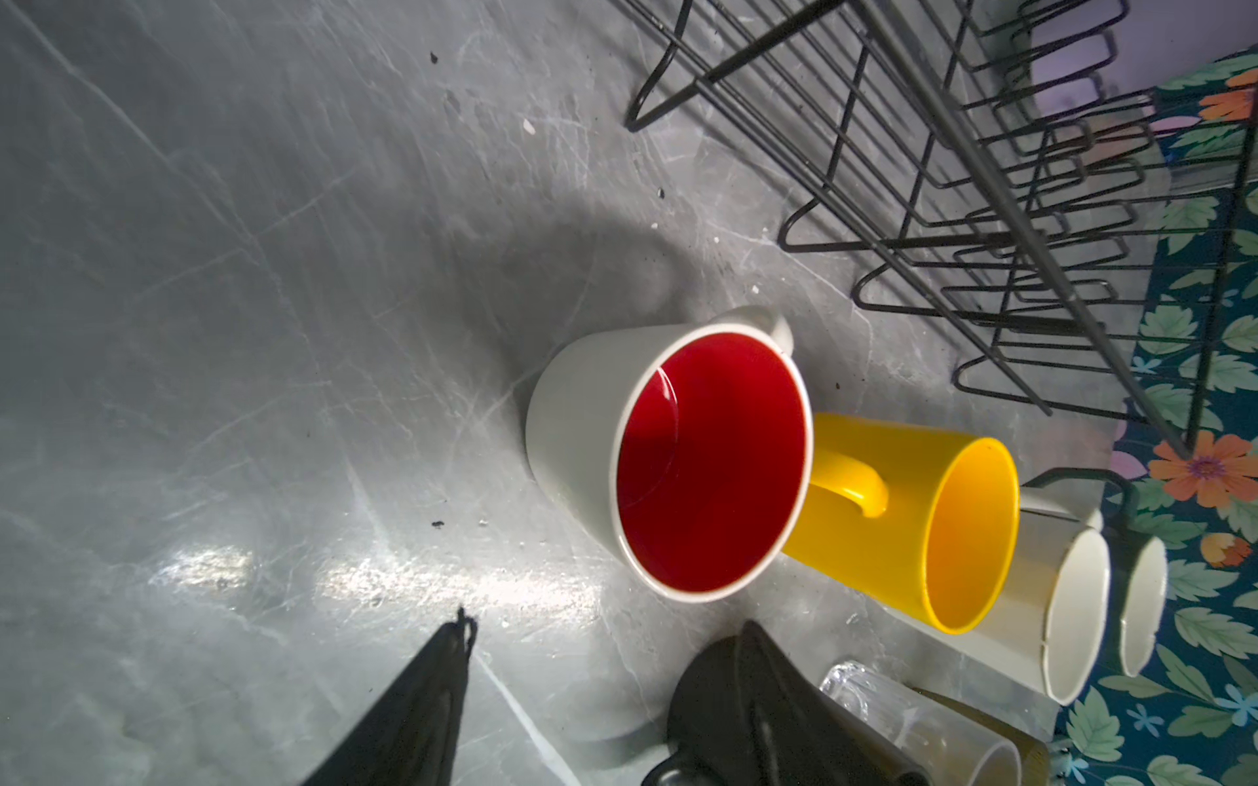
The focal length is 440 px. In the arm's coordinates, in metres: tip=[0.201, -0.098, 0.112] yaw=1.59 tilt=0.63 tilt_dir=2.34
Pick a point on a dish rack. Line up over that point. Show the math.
Dish rack: at (1002, 208)
Where the gripper would land: (481, 515)
Error right in the picture ≈ 0.133 m
Error up in the picture ≈ 0.103 m
Picture right, in the arm's axes = (cos(yaw), sin(yaw)) = (cos(1.59), sin(1.59)) = (-0.019, 1.000)
Picture up, in the arm's axes = (-sin(yaw), cos(yaw)) = (-1.000, -0.019)
Move = error right · picture right + error up · picture up = 0.133 · (-0.019, 1.000) + 0.103 · (-1.000, -0.019) = (-0.106, 0.131) m
New position = tip + move = (0.201, -0.098) + (-0.106, 0.131) = (0.095, 0.033) m
Length of the move = √((-0.106)² + 0.131²) = 0.169 m
Lined up before the move (within 0.02 m)? 0.169 ≥ 0.02, so no
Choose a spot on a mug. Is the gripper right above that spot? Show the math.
Mug: at (906, 528)
Where the gripper would land: (481, 515)
Error right in the picture ≈ 0.143 m
Error up in the picture ≈ -0.002 m
Picture right, in the arm's axes = (cos(yaw), sin(yaw)) = (cos(1.59), sin(1.59)) = (-0.019, 1.000)
Picture up, in the arm's axes = (-sin(yaw), cos(yaw)) = (-1.000, -0.019)
Move = error right · picture right + error up · picture up = 0.143 · (-0.019, 1.000) + (-0.002) · (-1.000, -0.019) = (-0.001, 0.143) m
New position = tip + move = (0.201, -0.098) + (-0.001, 0.143) = (0.200, 0.045) m
Length of the move = √((-0.001)² + 0.143²) = 0.143 m
Lined up (within 0.02 m)? 0.143 ≥ 0.02, so no
